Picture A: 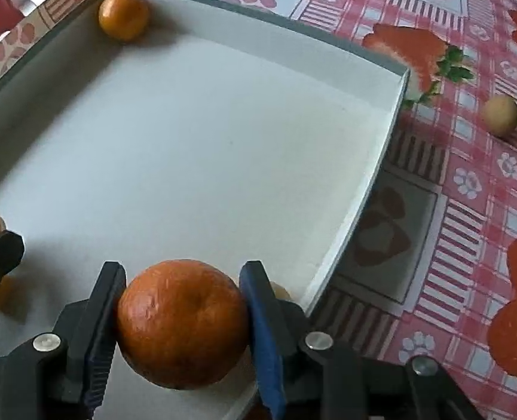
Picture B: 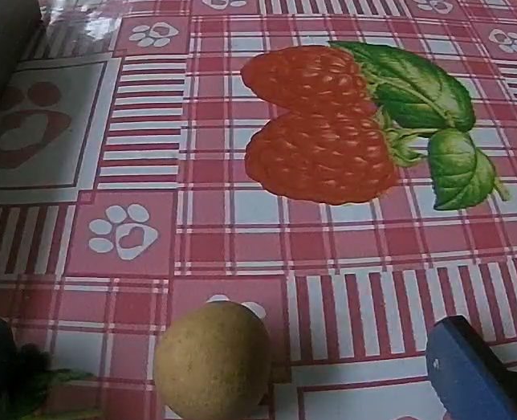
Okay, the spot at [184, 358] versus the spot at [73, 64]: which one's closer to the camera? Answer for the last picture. The spot at [184, 358].
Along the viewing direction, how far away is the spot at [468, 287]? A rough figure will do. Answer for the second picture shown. 0.13 meters.
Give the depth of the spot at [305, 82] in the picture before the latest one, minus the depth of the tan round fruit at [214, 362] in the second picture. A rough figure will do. 0.11 meters.
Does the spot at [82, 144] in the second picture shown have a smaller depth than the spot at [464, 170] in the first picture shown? Yes.
